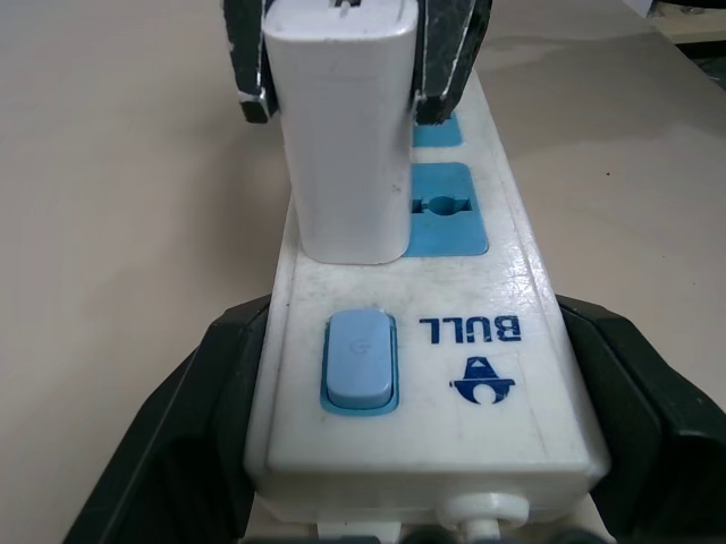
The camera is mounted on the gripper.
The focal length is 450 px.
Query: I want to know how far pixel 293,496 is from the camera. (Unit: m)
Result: Around 0.073 metres.
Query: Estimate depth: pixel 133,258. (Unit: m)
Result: It's roughly 0.149 metres from the lens.
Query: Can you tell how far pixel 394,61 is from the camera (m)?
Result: Its depth is about 0.062 metres.
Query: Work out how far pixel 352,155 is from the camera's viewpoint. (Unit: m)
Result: Approximately 0.072 metres.
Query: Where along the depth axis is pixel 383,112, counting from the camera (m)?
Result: Approximately 0.066 metres.
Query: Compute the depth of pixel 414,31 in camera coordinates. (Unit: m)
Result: Around 0.063 metres.
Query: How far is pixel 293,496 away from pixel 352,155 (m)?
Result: Around 0.056 metres.
